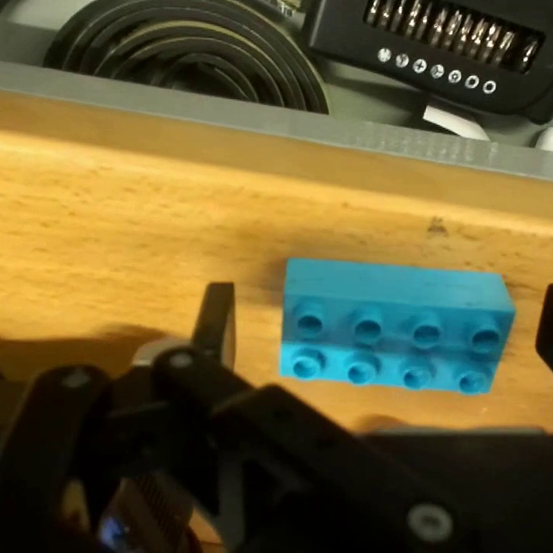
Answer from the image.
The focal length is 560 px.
Hey, how wide's the block (mm)? Number only.
Answer:
37
Depth to the block, please. I need it in mm. Number only.
Answer:
165
Measure longest side of the block. I need it in mm. Number only.
Answer:
66
